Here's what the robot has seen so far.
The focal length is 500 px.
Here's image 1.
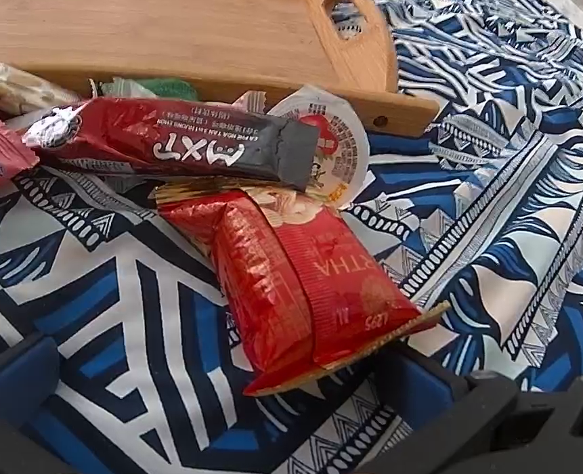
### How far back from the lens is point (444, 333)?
Roughly 16.6 cm.

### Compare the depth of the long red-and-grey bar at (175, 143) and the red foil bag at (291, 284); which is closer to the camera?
The red foil bag.

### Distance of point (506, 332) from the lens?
Roughly 17.0 cm.

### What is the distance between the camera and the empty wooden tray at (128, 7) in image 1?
Roughly 32.1 cm.

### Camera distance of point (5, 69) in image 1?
Roughly 19.4 cm.

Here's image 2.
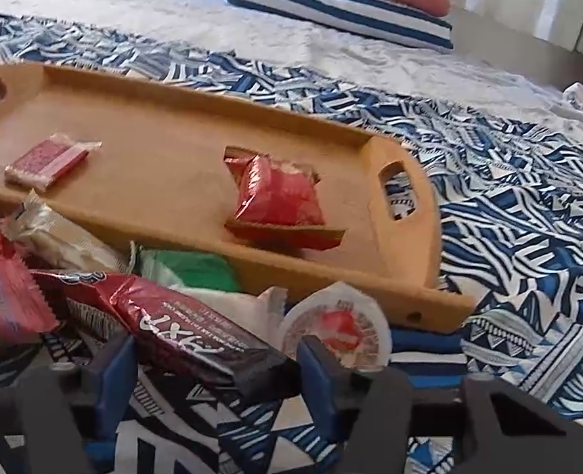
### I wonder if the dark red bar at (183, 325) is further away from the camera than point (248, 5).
No.

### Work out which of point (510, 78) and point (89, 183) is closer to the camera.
Point (89, 183).

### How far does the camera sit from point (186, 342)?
Roughly 13.3 cm.

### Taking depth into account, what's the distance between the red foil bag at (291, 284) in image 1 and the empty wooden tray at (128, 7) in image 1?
Roughly 28.0 cm.

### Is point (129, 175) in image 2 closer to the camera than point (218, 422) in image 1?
No.

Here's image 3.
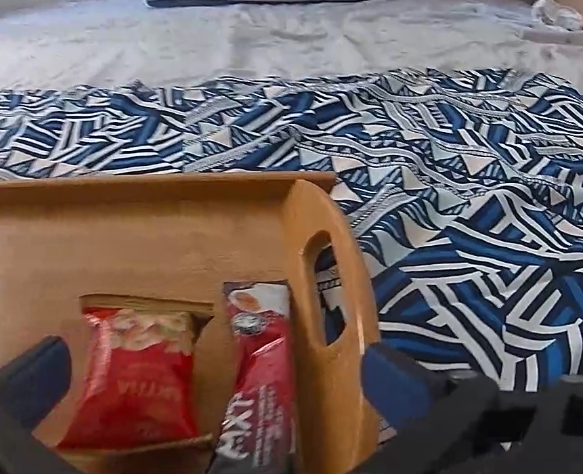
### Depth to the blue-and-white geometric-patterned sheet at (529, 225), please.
Roughly 34.8 cm.

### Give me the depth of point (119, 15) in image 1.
Roughly 30.9 cm.

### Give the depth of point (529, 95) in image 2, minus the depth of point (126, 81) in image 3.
47.8 cm.

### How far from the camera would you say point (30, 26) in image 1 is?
Roughly 28.0 cm.

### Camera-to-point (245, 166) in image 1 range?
Roughly 16.8 cm.

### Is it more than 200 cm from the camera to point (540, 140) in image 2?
No.

